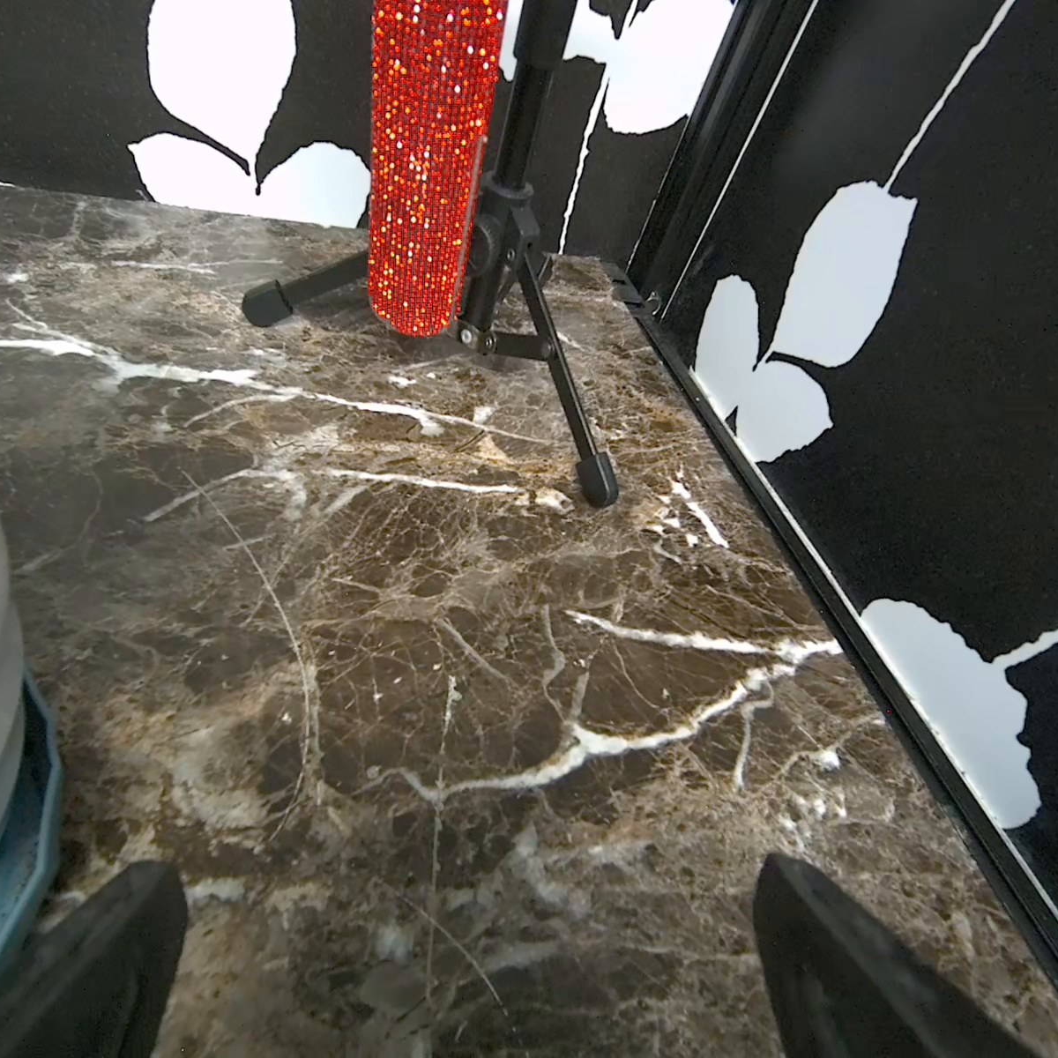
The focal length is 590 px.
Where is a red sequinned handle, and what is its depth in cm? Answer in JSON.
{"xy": [436, 38], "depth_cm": 16.4}
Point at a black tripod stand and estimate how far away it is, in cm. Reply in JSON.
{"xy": [507, 258], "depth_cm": 25.9}
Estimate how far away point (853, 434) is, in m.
0.328
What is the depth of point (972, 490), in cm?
27.3
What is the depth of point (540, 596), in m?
0.226
